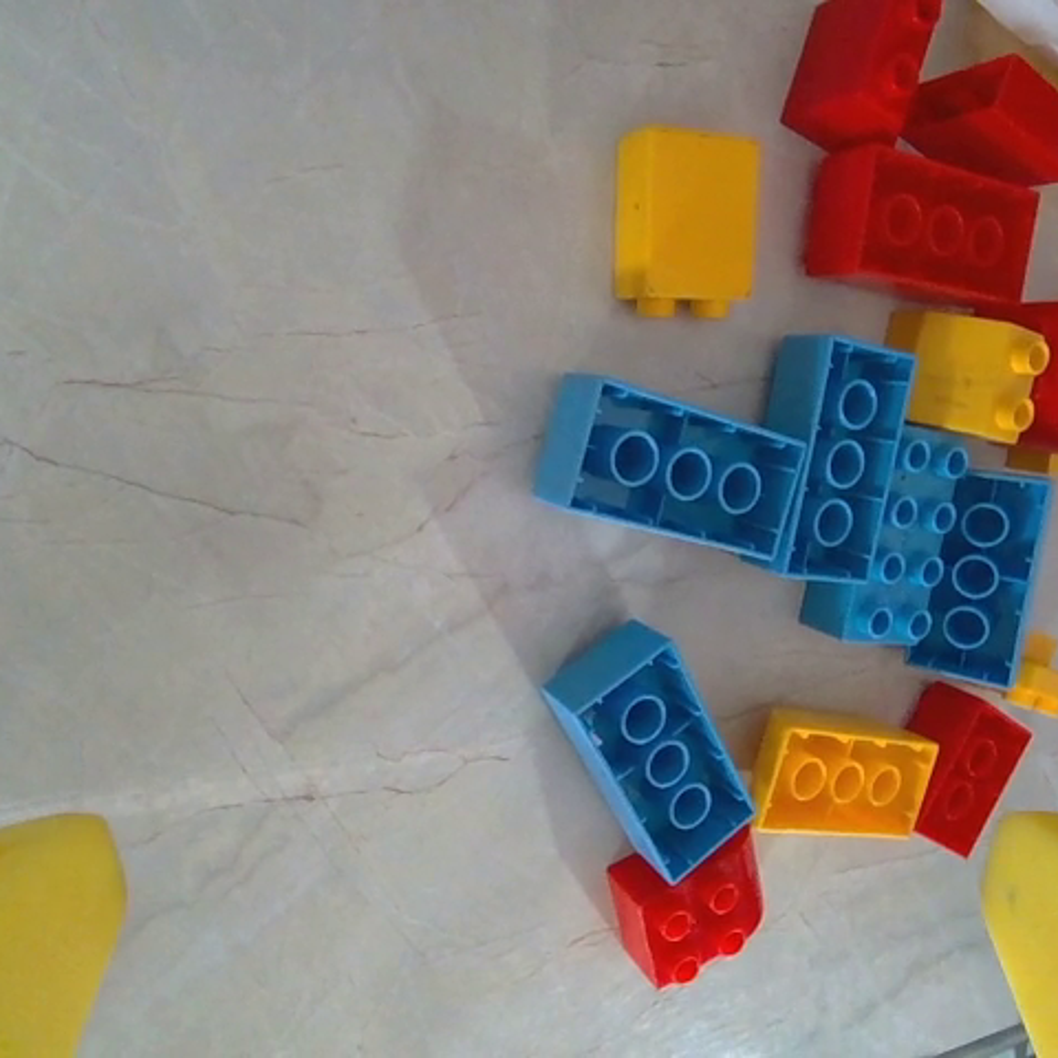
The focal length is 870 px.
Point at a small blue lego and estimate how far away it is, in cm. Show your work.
Location: (882, 611)
Edges: (860, 642), (911, 425)
Apparent span = √((911 - 860)² + (642 - 425)²) = 223 px
True span ≈ 6.3 cm
Distance from the camera = focal length · true span / apparent span = 870 · 6.3 / 223 = 24.6 cm
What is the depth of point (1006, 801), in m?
0.326
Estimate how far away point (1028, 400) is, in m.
0.240
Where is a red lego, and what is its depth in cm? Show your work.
Location: (677, 926)
Edges: (618, 928), (761, 894)
Apparent span = √((761 - 618)² + (928 - 894)²) = 147 px
True span ≈ 4.3 cm
Distance from the camera = focal length · true span / apparent span = 870 · 4.3 / 147 = 25.4 cm
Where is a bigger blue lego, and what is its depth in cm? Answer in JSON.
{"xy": [624, 699], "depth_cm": 21.6}
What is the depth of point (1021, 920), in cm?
8.7
